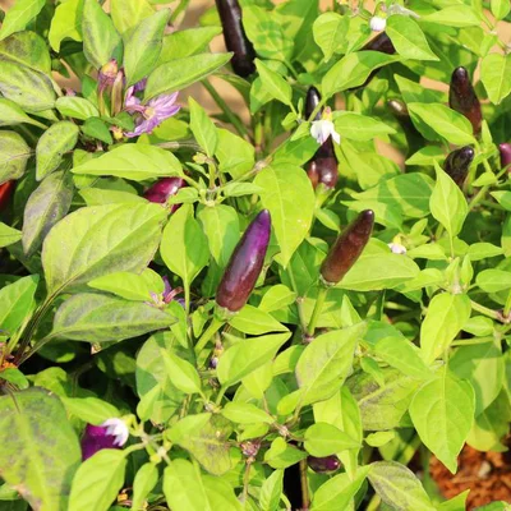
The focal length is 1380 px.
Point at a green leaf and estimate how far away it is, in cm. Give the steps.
Pixel: (100, 243)
Endpoints: (42, 266), (165, 215)
Span in the image = √((165 − 42)² + (266 − 215)²) = 133 px
True span ≈ 4.9 cm
Depth = focal length × true span ÷ span in the image = 1380 × 4.9 ÷ 133 = 50.8 cm
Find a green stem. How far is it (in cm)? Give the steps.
Pixel: (226, 110)
Endpoints: (203, 79), (248, 138)
Span in the image = √((248 − 203)² + (138 − 79)²) = 74 px
True span ≈ 3.5 cm
Depth = focal length × true span ÷ span in the image = 1380 × 3.5 ÷ 74 = 65.3 cm
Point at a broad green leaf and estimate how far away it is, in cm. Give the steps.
Pixel: (106, 318)
Endpoints: (54, 320), (175, 318)
Span in the image = √((175 − 54)² + (320 − 318)²) = 121 px
True span ≈ 4.4 cm
Depth = focal length × true span ÷ span in the image = 1380 × 4.4 ÷ 121 = 50.2 cm
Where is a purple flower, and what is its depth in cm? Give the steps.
Pixel: (150, 110)
Endpoints: (127, 111), (179, 105)
Span in the image = √((179 − 127)² + (111 − 105)²) = 52 px
True span ≈ 2.1 cm
Depth = focal length × true span ÷ span in the image = 1380 × 2.1 ÷ 52 = 55.7 cm
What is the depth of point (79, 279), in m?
0.517
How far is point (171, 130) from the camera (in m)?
0.611
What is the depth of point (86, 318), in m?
0.501
